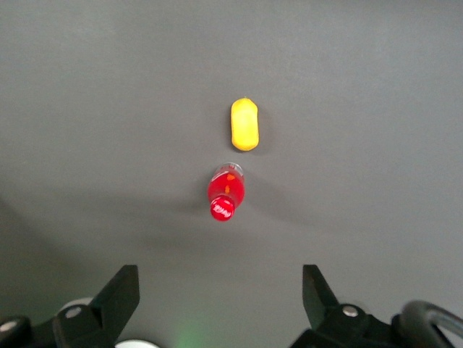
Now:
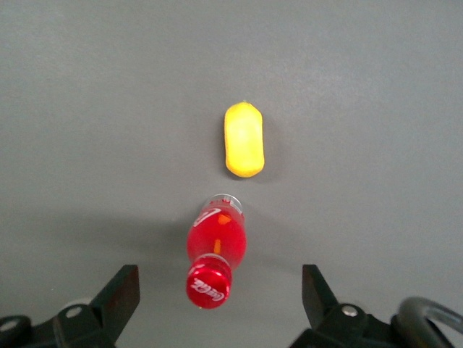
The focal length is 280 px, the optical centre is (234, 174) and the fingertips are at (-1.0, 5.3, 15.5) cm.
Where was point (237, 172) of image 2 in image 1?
[240, 147]
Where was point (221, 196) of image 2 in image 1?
[228, 164]
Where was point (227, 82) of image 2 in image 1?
[234, 82]
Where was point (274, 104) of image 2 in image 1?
[267, 98]
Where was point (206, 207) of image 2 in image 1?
[218, 171]
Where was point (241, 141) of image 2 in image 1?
[243, 125]
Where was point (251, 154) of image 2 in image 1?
[249, 134]
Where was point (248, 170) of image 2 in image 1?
[247, 146]
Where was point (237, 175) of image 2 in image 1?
[239, 149]
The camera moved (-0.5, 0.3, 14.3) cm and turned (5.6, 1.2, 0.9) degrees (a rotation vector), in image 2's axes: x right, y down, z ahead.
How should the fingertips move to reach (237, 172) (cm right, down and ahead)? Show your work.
Match in image 1: (240, 147)
Lens distortion: small
With the camera's turn undone = (240, 147) rotated by (-5.6, -1.2, -0.9) degrees = (234, 174)
Disparity in x = 234 - 237 = -3 px, too small to triangulate
Depth by eye ≈ 31.3 cm
Right of the camera = (x - centre x) × depth / focal length = (237 - 234) × 31.3 / 280 = 0.3 cm
Down from the camera = (y - centre y) × depth / focal length = (172 - 174) × 31.3 / 280 = -0.2 cm
From the fingertips = (right, down, depth) - fingertips = (0.3, -0.2, 31.3) - (-1.0, 5.3, 15.5) = (1.3, -5.5, 15.8) cm
Would the fingertips close on that exact spot? no
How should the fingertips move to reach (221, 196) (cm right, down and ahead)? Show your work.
Match in image 1: (228, 164)
Lens distortion: small
With the camera's turn undone = (228, 164) rotated by (-5.6, -1.2, -0.9) degrees = (222, 192)
Disparity in y = 192 - 196 = -4 px, too small to triangulate
Depth by eye ≈ 33.8 cm
Right of the camera = (x - centre x) × depth / focal length = (221 - 234) × 33.8 / 280 = -1.6 cm
Down from the camera = (y - centre y) × depth / focal length = (196 - 174) × 33.8 / 280 = 2.7 cm
From the fingertips = (right, down, depth) - fingertips = (-1.6, 2.7, 33.8) - (-1.0, 5.3, 15.5) = (-0.6, -2.6, 18.3) cm
Would the fingertips close on that exact spot? no
